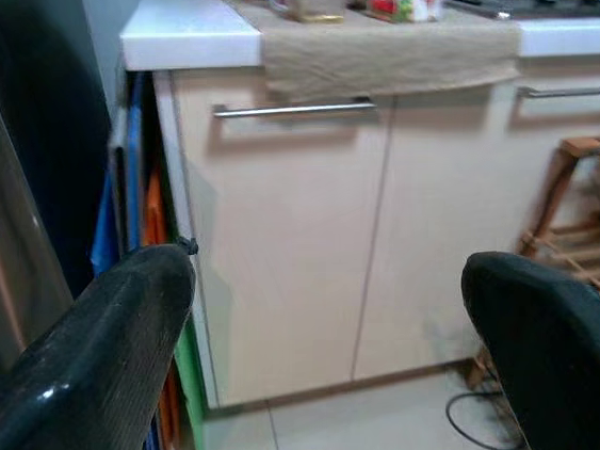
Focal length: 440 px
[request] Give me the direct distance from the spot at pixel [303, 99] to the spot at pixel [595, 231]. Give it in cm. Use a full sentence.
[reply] In the real scene, the spot at pixel [303, 99] and the spot at pixel [595, 231] are separated by 61 cm, point to point.
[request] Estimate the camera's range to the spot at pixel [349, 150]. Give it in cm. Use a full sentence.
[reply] From where the picture was taken, the spot at pixel [349, 150] is about 59 cm away.
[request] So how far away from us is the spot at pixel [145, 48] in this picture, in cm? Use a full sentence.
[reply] As far as I can tell, the spot at pixel [145, 48] is 45 cm from the camera.
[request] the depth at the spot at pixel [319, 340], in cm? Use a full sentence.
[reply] In this image, the depth of the spot at pixel [319, 340] is roughly 82 cm.
